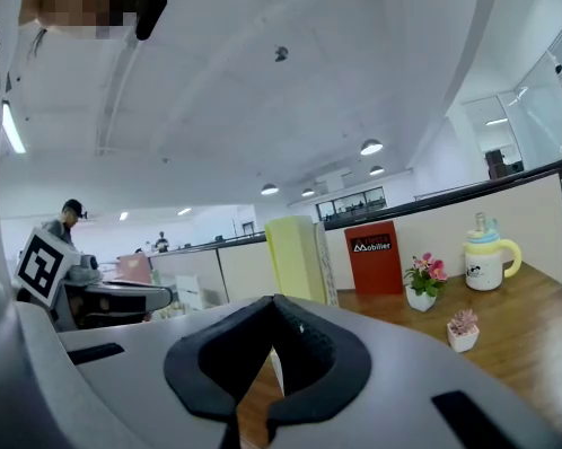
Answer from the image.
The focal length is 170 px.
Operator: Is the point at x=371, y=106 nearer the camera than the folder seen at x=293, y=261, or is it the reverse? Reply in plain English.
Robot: The nearer to the camera, of the point at x=371, y=106 and the folder seen at x=293, y=261, is the folder seen at x=293, y=261.
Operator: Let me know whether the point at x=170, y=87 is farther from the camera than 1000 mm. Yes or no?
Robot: yes
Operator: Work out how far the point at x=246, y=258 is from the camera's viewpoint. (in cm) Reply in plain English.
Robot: Measured from the camera, the point at x=246, y=258 is 95.3 cm away.
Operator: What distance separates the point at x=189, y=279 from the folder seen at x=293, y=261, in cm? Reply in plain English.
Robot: From the point at x=189, y=279 to the folder seen at x=293, y=261 it is 112.5 cm.
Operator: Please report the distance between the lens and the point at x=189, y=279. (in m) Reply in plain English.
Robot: The point at x=189, y=279 appears at a camera distance of 1.068 m.
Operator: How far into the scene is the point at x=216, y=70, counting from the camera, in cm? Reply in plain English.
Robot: From the lens, the point at x=216, y=70 is about 195.3 cm away.
